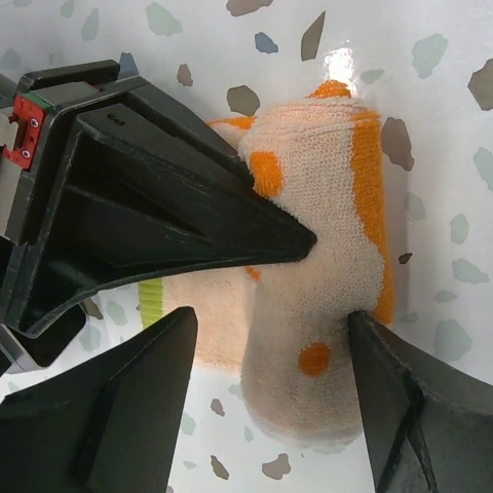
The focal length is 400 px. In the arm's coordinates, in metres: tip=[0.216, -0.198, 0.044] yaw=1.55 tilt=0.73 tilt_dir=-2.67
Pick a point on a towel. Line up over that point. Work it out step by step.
Towel: pixel (272, 320)
Spot straight below the gripper: (272, 315)
Error right in the image ≈ 0.000 m
Error up in the image ≈ -0.002 m
Image right, in the arm's axes = (cos(yaw), sin(yaw)) = (cos(1.55), sin(1.55)) = (0.021, 1.000)
Image up, in the arm's axes = (-sin(yaw), cos(yaw)) = (-1.000, 0.021)
Move = error right * image right + error up * image up = 0.000 * (0.021, 1.000) + (-0.002) * (-1.000, 0.021) = (0.002, 0.000) m
Goal = tip + move = (0.216, -0.198) + (0.002, 0.000) = (0.218, -0.198) m
Distance to move = sqrt(0.002^2 + 0.000^2) = 0.002 m
Lined up before the move (within 0.02 m)? 0.002 < 0.02, so yes
